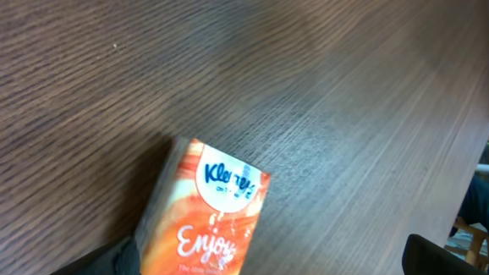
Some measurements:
[INFO] the orange Kleenex pack at (196, 227) camera distance: 11.6 centimeters
[INFO] gripper lateral delta to the orange Kleenex pack at (196, 227): 3.1 centimeters to the left
